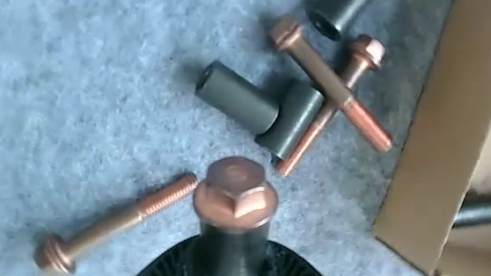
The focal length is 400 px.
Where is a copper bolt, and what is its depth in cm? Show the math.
Location: (287, 37)
Edges: (278, 22), (380, 152)
Size in the image = sqrt((380 - 278)**2 + (152 - 22)**2) = 165 px
True size ~ 7.4 cm
Depth = focal length * true size / size in the image = 400 * 7.4 / 165 = 17.9 cm
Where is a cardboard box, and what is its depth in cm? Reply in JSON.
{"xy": [467, 136], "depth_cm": 17.2}
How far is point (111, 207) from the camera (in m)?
0.176
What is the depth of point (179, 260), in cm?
11.1
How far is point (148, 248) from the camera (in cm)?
18.6
